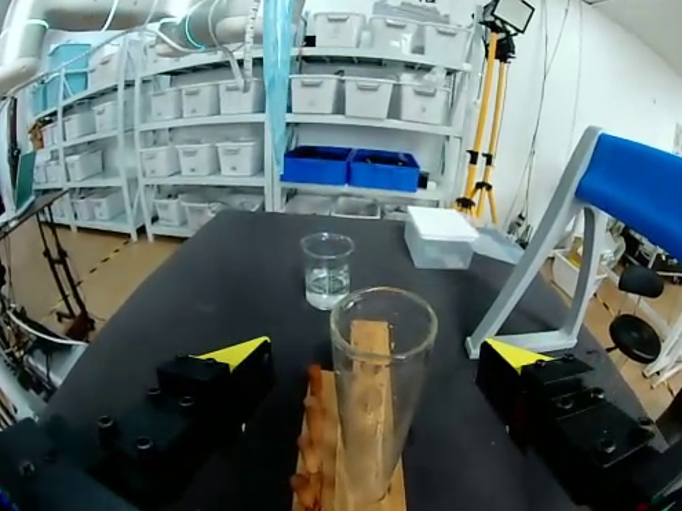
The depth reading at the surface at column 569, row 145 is 191 centimeters.
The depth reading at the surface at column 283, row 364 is 29 centimeters.
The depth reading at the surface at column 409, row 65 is 155 centimeters.
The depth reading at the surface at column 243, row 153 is 174 centimeters.
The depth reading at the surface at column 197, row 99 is 161 centimeters.
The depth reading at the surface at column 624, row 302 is 148 centimeters.
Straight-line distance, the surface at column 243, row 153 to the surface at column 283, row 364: 175 centimeters.
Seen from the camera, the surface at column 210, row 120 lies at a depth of 163 centimeters.
